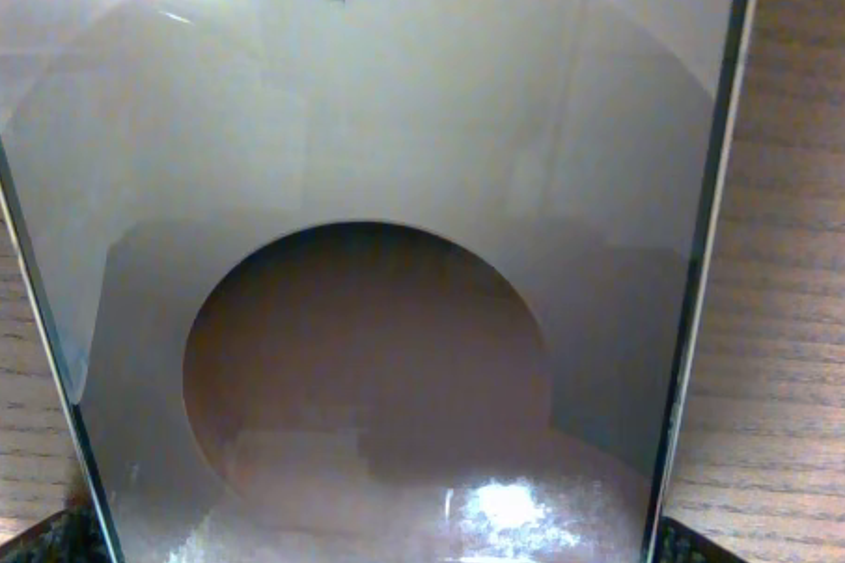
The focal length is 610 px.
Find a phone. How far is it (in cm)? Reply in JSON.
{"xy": [360, 200], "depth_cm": 7.3}
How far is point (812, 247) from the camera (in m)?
0.077
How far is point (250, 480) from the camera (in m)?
0.087
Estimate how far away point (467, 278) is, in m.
0.077
